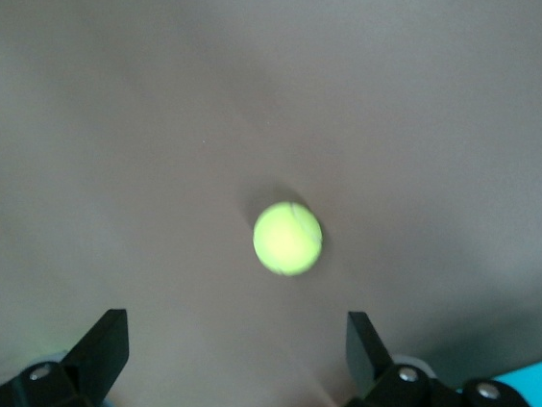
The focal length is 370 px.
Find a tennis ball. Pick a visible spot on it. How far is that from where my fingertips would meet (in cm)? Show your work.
Where the fingertips would meet: at (241, 319), depth ≈ 16.4 cm
Tennis ball: at (287, 236), depth ≈ 34.8 cm
Forward = object depth - fingertip depth = 34.8 - 16.4 = 18.4 cm
Right of the fingertips ≈ 3.1 cm
Down from the fingertips ≈ -1.1 cm
Distance = √(forward² + right² + down²) = √(18.4² + 3.1² + (-1.1)²) = 18.7 cm
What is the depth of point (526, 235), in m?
0.324
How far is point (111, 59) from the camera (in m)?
0.403
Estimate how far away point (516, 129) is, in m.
0.305
